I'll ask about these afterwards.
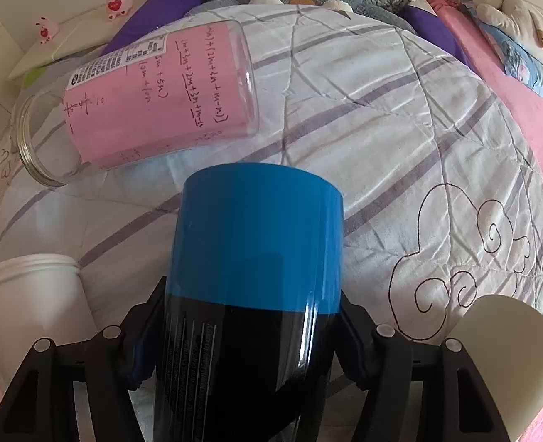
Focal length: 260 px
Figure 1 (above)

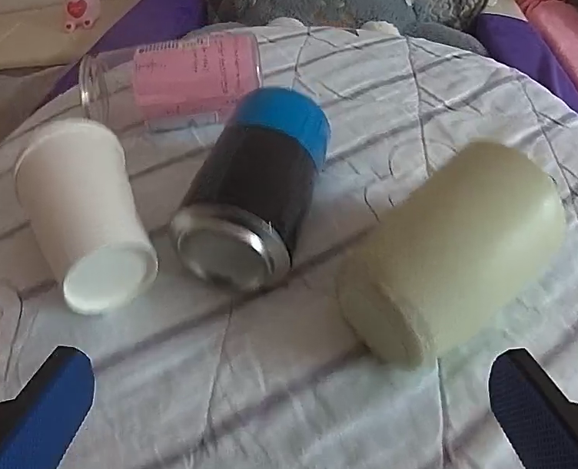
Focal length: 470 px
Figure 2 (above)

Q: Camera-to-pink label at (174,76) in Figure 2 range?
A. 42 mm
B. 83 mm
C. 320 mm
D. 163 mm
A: C
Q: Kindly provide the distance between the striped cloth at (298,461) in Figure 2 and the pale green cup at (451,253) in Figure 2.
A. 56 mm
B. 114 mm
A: B
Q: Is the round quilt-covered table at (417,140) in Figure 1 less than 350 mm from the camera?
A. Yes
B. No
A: A
